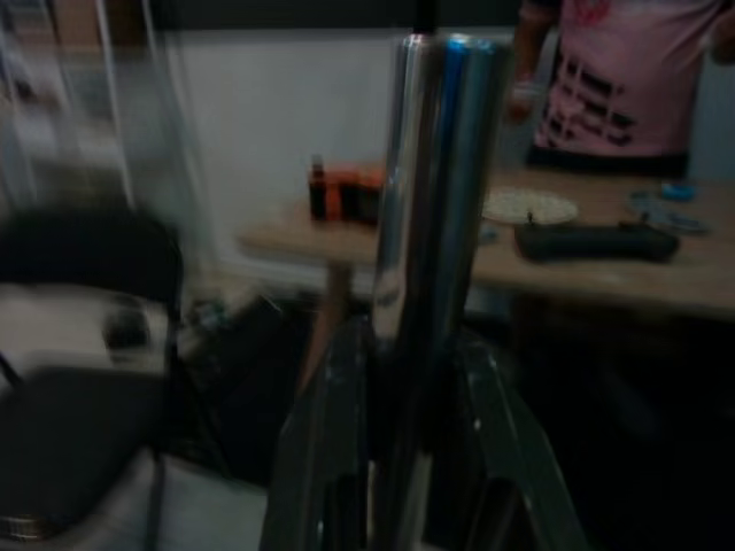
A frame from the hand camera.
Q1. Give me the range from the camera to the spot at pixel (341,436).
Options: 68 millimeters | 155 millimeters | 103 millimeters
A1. 68 millimeters

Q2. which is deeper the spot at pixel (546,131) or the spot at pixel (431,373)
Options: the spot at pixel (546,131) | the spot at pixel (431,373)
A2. the spot at pixel (546,131)

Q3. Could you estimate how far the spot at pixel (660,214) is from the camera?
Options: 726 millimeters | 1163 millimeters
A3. 726 millimeters

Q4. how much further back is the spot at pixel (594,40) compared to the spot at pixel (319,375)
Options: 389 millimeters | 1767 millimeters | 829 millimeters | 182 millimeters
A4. 829 millimeters

